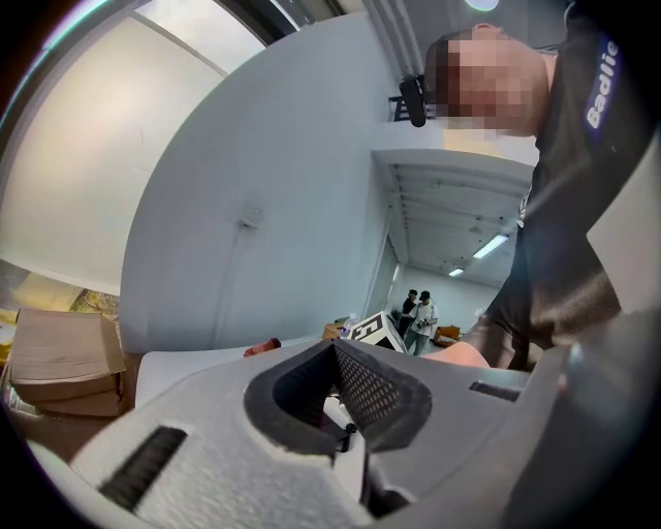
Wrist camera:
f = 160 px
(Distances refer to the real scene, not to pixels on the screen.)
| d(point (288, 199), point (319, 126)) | 0.487 m |
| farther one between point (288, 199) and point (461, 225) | point (461, 225) |
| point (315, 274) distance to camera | 0.982 m |
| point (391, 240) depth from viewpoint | 3.360 m |
